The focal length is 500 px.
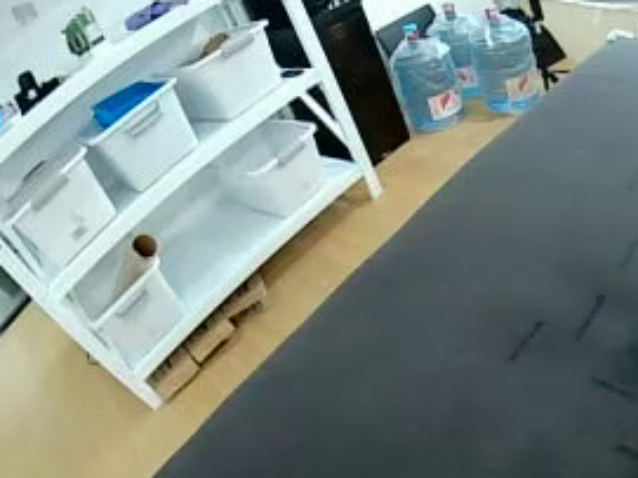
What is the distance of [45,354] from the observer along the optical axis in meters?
2.075

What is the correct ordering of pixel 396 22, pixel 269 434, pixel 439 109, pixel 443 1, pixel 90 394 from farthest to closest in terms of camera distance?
pixel 443 1
pixel 396 22
pixel 439 109
pixel 90 394
pixel 269 434

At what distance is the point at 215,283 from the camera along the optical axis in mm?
1571

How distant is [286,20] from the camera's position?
1604mm

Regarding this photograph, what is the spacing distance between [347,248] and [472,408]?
4.481ft

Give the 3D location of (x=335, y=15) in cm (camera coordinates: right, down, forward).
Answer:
(3.2, -83.0, 170.3)

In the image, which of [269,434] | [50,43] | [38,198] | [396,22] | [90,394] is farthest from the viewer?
[396,22]

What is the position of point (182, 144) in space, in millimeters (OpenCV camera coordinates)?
(-398, -281, 1390)

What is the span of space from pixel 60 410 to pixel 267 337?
98.0 cm

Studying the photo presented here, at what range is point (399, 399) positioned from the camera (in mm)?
341

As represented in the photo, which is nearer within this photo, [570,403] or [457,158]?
[570,403]

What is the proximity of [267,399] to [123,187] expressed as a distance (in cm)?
119.6

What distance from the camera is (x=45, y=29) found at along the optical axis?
1.378 metres

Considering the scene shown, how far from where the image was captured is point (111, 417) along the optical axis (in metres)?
1.550

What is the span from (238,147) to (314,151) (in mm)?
264

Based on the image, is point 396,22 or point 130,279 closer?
point 130,279

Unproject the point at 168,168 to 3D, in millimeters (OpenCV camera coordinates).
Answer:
(-437, -214, 1386)

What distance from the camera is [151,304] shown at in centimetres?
144.3

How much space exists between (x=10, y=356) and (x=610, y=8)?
2.965m

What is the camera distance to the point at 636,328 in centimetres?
29.7

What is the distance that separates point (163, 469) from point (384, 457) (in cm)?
20.1

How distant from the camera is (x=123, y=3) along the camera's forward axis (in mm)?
1486

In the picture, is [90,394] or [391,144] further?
[391,144]
